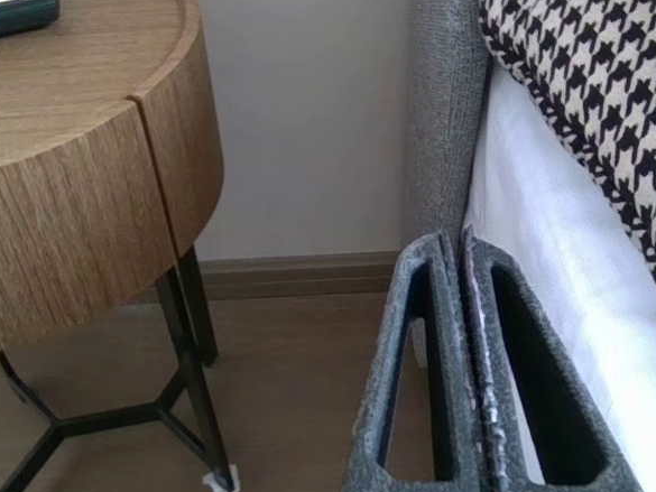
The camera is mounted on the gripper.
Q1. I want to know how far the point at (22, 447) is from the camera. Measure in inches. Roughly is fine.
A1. 42 in

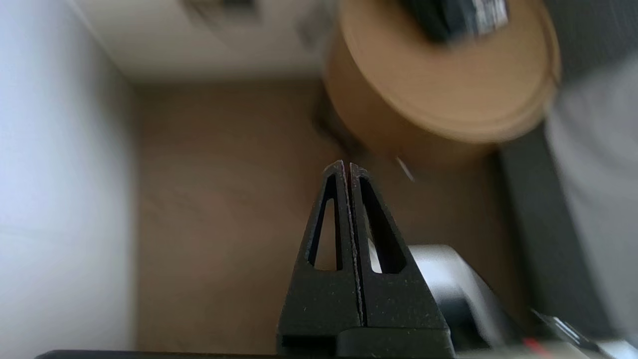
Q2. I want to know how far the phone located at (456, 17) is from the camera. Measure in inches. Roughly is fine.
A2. 20 in

